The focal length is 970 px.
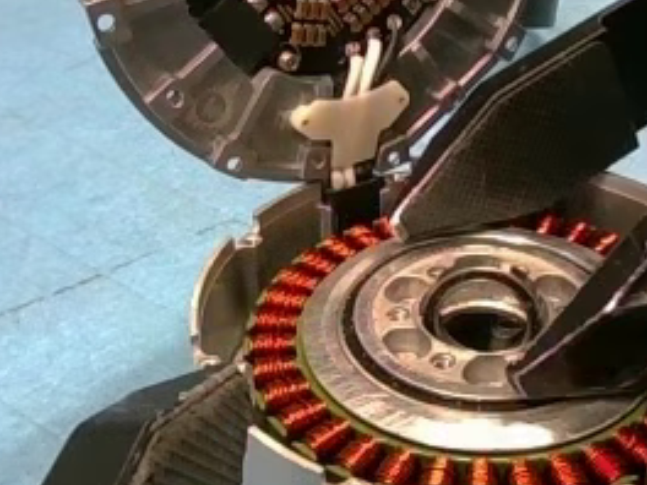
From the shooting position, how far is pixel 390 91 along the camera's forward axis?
0.599ft

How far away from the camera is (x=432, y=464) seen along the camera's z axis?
132 millimetres

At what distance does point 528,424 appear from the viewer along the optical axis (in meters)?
0.134

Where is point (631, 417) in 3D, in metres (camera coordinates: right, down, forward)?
(0.044, 0.026, 0.136)

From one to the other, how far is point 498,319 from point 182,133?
0.201 feet

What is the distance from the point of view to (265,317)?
16.3cm

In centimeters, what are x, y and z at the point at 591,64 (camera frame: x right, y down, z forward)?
(4.7, -3.1, 16.8)

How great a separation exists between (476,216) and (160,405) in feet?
0.313

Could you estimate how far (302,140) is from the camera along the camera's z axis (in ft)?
0.590

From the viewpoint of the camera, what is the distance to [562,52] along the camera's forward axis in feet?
0.548

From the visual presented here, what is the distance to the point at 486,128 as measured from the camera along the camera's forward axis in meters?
0.167

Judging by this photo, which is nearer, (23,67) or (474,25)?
(474,25)

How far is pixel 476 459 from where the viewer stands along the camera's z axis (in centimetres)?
13.2

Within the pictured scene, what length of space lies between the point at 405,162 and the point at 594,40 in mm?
44

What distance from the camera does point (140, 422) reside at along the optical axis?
85 millimetres

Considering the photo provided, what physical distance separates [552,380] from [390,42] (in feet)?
0.252

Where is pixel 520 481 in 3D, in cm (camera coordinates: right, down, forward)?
(2.6, 3.2, 12.7)

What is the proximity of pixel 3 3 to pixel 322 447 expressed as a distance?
10.89 inches

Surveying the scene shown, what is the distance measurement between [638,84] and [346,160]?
5.5 centimetres
